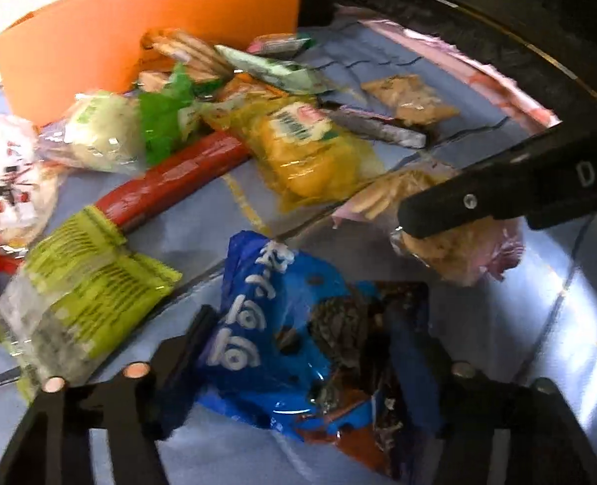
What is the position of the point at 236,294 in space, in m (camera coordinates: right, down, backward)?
(-0.022, 0.019, -0.107)

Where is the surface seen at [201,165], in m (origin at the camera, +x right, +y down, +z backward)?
(-0.058, -0.046, -0.173)

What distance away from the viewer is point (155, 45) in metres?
0.211

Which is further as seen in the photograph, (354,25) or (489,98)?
(354,25)

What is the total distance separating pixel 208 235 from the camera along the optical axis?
158mm

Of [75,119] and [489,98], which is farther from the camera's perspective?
[489,98]

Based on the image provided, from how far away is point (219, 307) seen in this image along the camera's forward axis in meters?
0.134

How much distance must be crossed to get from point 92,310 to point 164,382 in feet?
0.218

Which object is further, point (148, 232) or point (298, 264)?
point (148, 232)

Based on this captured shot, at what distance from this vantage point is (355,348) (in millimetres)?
101

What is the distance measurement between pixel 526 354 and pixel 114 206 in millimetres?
250

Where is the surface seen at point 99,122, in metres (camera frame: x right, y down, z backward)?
(-0.122, -0.073, -0.148)

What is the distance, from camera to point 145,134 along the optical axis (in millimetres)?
159

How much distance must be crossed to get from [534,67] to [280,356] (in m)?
0.456

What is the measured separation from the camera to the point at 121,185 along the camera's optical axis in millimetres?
170

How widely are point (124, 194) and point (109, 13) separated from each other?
187mm

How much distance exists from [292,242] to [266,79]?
14.9 cm

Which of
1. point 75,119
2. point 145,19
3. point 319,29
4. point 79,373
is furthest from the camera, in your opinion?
point 319,29

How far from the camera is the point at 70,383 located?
9.2 centimetres

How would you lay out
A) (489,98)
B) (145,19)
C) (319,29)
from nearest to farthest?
(145,19) → (489,98) → (319,29)

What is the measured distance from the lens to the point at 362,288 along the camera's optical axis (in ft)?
0.391

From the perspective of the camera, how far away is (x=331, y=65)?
32.0 centimetres

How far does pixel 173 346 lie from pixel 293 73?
0.212m
